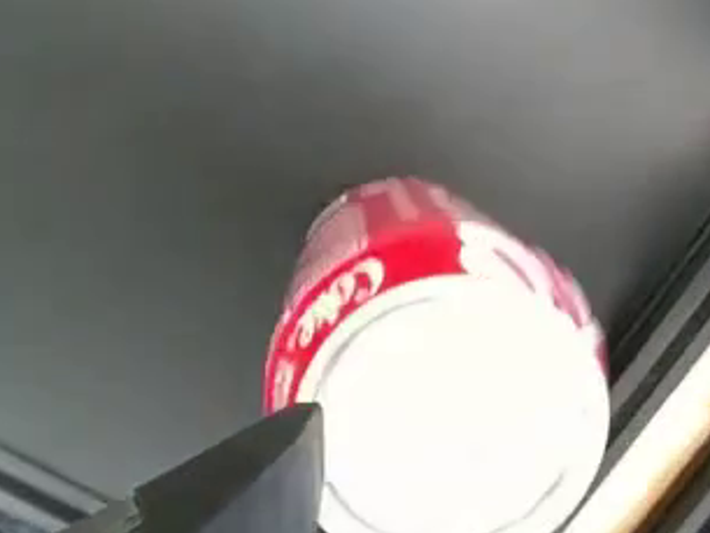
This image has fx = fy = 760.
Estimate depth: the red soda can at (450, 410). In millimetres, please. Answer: About 129 mm
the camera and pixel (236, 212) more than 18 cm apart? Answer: Yep
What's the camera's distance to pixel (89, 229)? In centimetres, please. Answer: About 24.6 cm
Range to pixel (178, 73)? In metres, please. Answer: About 0.236 m
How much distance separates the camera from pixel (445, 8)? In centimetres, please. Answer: About 23.2 cm
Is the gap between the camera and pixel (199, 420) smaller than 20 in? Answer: Yep
